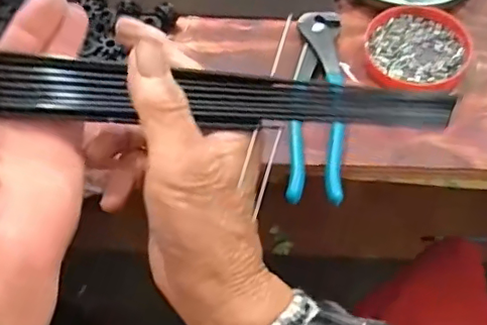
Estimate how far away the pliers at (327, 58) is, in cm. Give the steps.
Edges: (335, 12), (329, 201)
True span parallel to the image plane ≈ 13.8 cm
Apparent span = √((335 - 329)² + (201 - 12)²) = 189 px
Focal length ≈ 570 px
Distance from the camera = focal length × true span / apparent span = 570 × 13.8 / 189 = 41.6 cm
